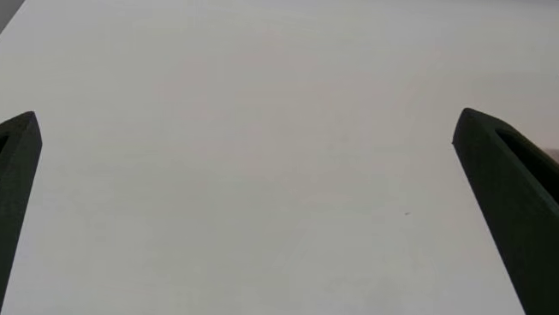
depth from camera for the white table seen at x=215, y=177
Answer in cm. 41.7 cm.
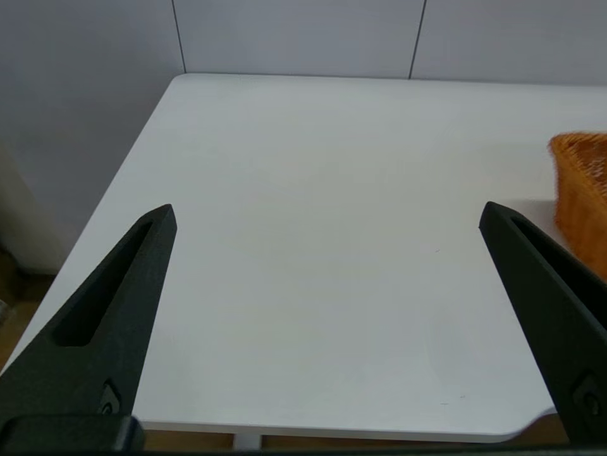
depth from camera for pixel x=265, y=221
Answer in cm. 44.3 cm.
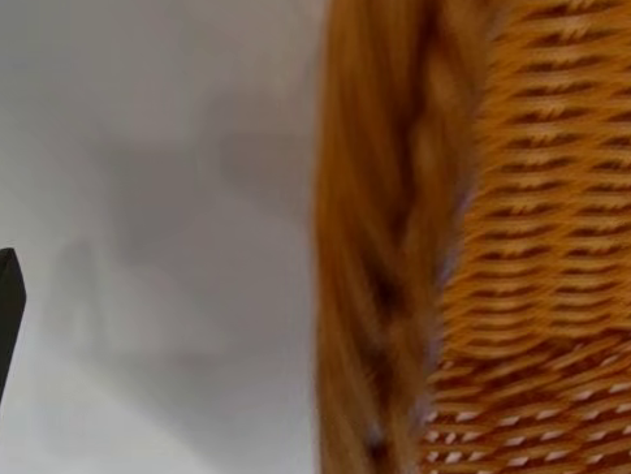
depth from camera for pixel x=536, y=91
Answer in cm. 18.5 cm.
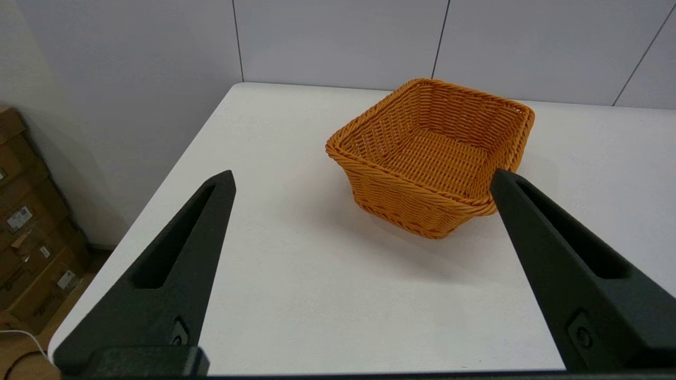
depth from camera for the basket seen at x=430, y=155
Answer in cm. 53.7 cm.
